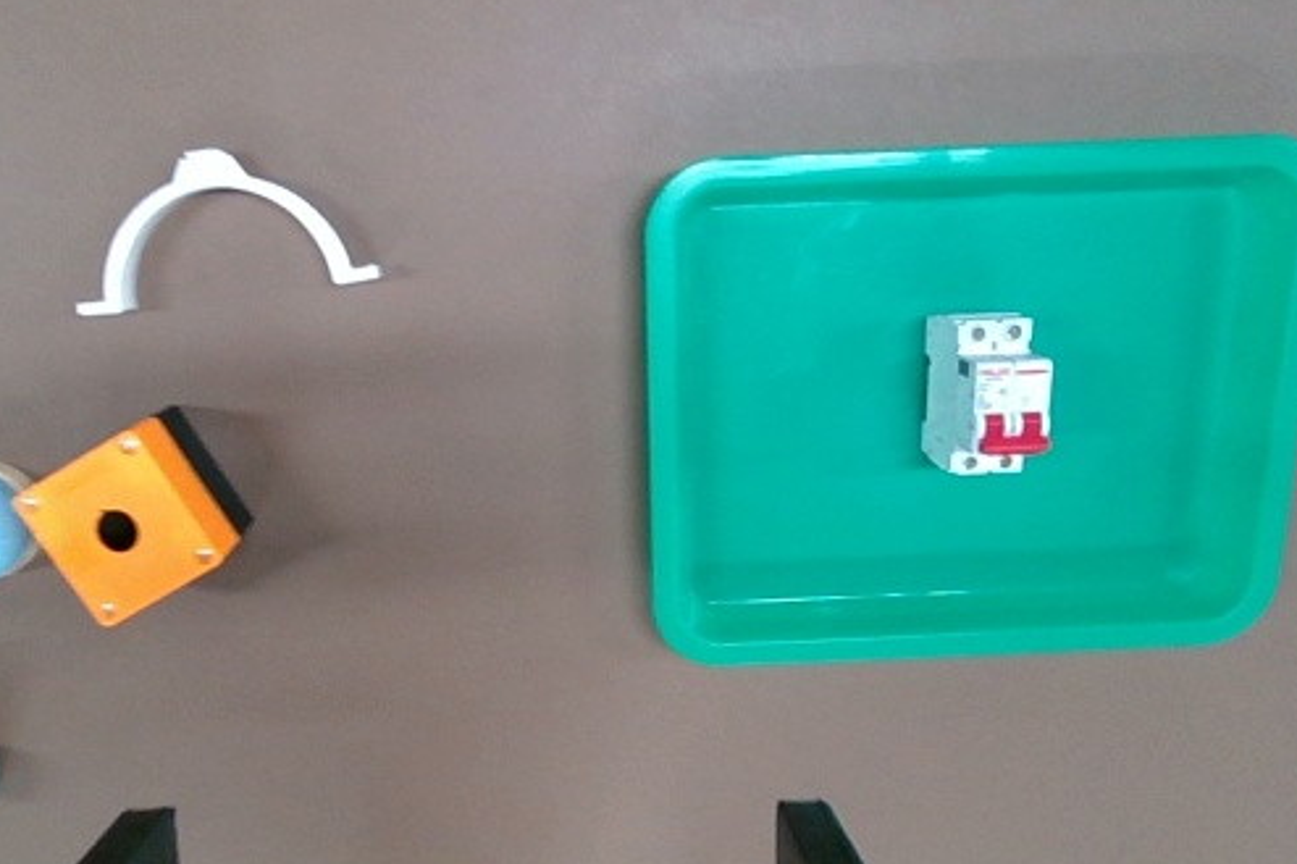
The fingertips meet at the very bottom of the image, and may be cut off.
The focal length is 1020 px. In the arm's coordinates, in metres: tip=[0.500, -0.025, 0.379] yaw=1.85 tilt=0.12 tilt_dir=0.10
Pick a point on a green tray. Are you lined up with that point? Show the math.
Green tray: pixel (809, 539)
Where the gripper would land: (531, 397)
Gap right in the image ≈ 0.150 m
Gap up in the image ≈ -0.082 m
Image right, in the arm's axes = (cos(yaw), sin(yaw)) = (cos(1.85), sin(1.85)) = (-0.276, 0.961)
Image up, in the arm's axes = (-sin(yaw), cos(yaw)) = (-0.961, -0.276)
Move = gap right * image right + gap up * image up = 0.150 * (-0.276, 0.961) + (-0.082) * (-0.961, -0.276) = (0.037, 0.167) m
Target = tip + move = (0.500, -0.025) + (0.037, 0.167) = (0.537, 0.142) m
Length of the move = sqrt(0.037^2 + 0.167^2) = 0.171 m
Lined up (within 0.02 m)? 0.171 >= 0.02, so no
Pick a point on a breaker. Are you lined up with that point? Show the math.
Breaker: pixel (991, 382)
Where the gripper would land: (531, 397)
Gap right in the image ≈ 0.214 m
Gap up in the image ≈ 0.016 m
Image right, in the arm's axes = (cos(yaw), sin(yaw)) = (cos(1.85), sin(1.85)) = (-0.276, 0.961)
Image up, in the arm's axes = (-sin(yaw), cos(yaw)) = (-0.961, -0.276)
Move = gap right * image right + gap up * image up = 0.214 * (-0.276, 0.961) + 0.016 * (-0.961, -0.276) = (-0.074, 0.201) m
Target = tip + move = (0.500, -0.025) + (-0.074, 0.201) = (0.426, 0.176) m
Length of the move = sqrt((-0.074)^2 + 0.201^2) = 0.214 m
Lined up (within 0.02 m)? 0.214 >= 0.02, so no
